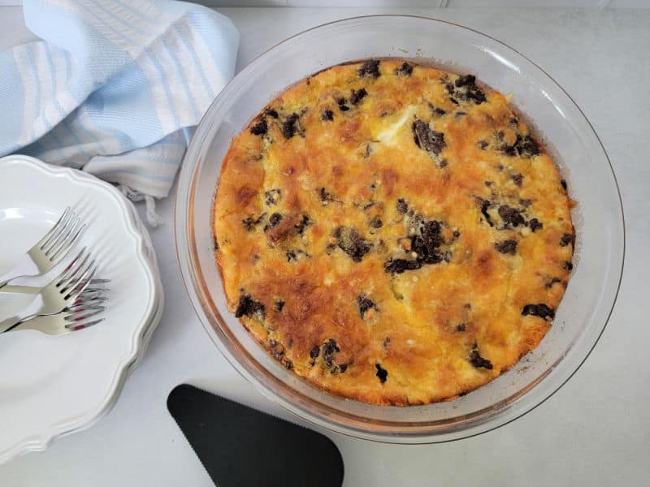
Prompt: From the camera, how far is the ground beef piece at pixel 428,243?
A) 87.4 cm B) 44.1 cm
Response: B) 44.1 cm

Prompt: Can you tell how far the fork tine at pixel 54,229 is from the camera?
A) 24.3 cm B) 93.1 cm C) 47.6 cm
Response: C) 47.6 cm

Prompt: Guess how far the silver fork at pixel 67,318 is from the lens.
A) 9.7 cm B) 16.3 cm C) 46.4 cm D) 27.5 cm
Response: C) 46.4 cm

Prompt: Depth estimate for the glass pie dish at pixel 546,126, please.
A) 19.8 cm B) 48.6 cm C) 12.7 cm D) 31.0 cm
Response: B) 48.6 cm

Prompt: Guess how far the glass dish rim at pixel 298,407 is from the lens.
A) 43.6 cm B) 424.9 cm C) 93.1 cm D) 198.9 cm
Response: A) 43.6 cm

